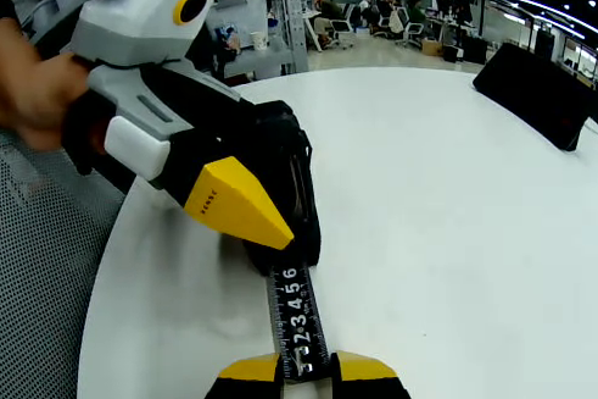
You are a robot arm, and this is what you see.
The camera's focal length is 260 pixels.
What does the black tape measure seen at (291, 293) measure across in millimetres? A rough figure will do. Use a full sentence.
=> The real width of the black tape measure seen at (291, 293) is roughly 23 mm.
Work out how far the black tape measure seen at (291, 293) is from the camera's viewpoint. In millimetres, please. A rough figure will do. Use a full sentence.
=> The distance between the lens and the black tape measure seen at (291, 293) is 135 mm.
